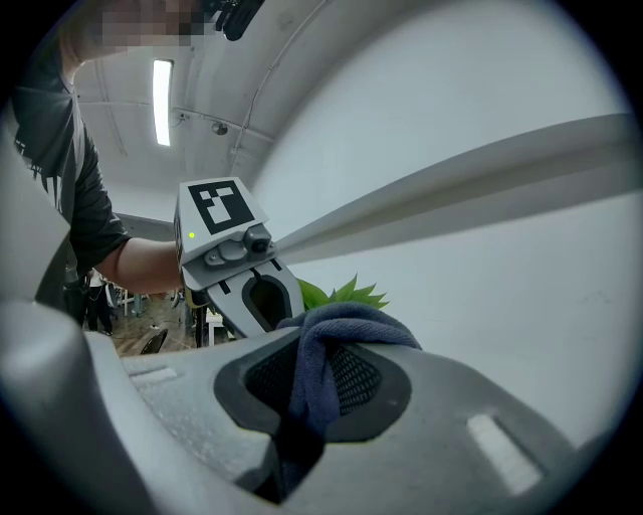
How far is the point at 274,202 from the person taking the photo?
123.2 centimetres

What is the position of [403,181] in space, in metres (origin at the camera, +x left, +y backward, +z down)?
(-0.260, -0.409, -0.224)

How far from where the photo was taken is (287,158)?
3.875 ft

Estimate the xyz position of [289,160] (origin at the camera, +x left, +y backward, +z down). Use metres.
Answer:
(0.244, -1.129, -0.774)

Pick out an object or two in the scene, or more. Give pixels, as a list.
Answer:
- cloth (347, 322)

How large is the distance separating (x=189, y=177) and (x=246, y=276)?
12.124 feet

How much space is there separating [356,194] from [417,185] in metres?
0.214

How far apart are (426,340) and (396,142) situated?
671mm

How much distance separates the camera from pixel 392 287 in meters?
0.540

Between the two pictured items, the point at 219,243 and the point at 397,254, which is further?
the point at 397,254

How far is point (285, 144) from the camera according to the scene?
1.321 meters

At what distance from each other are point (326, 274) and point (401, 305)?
44.3 centimetres

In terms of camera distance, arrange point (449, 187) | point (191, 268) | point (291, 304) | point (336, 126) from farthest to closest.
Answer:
point (336, 126), point (449, 187), point (291, 304), point (191, 268)

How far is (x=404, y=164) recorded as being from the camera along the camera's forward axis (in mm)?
389

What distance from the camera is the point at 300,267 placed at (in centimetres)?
106.7

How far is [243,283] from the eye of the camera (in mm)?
137

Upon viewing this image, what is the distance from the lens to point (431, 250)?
445mm

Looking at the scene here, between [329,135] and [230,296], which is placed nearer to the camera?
[230,296]
